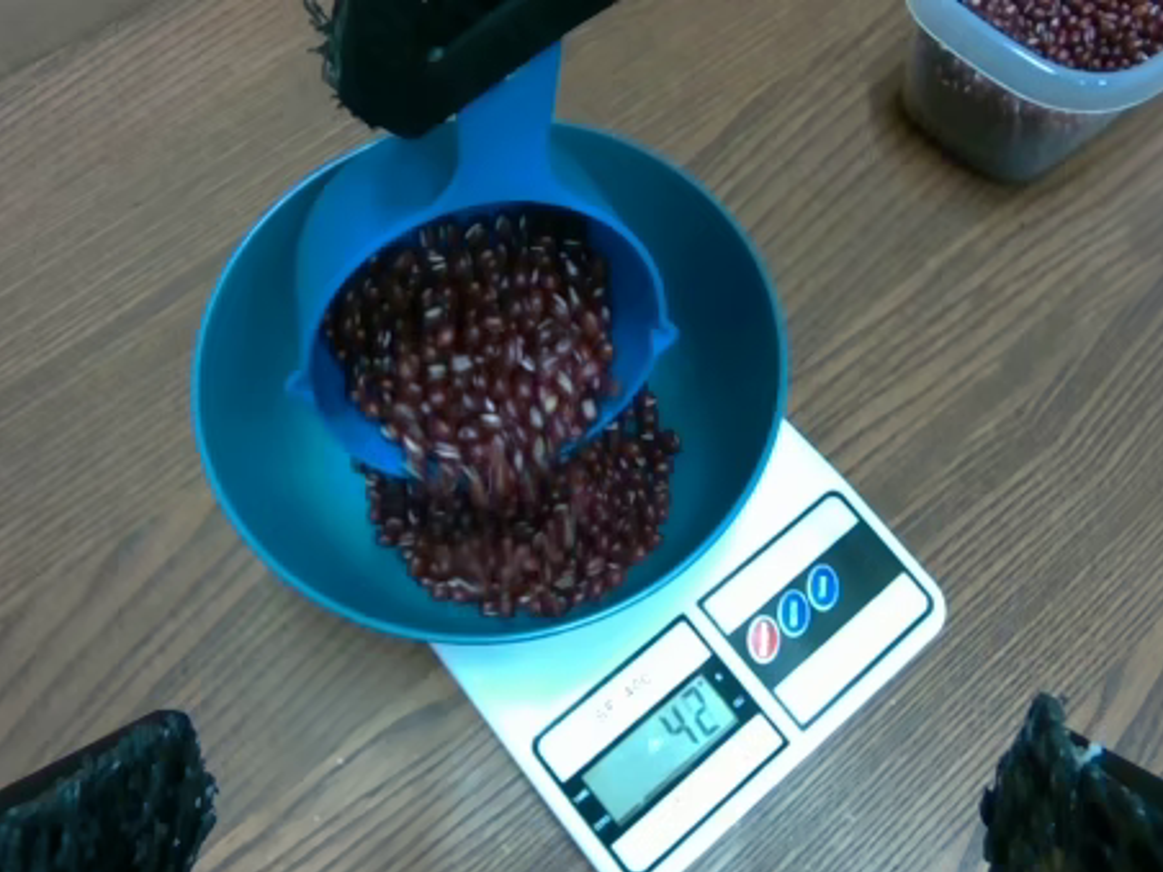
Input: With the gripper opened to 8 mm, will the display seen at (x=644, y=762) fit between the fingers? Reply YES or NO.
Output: NO
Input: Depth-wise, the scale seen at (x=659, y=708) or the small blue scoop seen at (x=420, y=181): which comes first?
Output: the small blue scoop
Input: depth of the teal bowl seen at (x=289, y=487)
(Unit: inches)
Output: 10.2 in
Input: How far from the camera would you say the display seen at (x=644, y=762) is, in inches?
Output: 10.7 in
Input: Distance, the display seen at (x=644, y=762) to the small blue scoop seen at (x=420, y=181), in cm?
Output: 19.6 cm
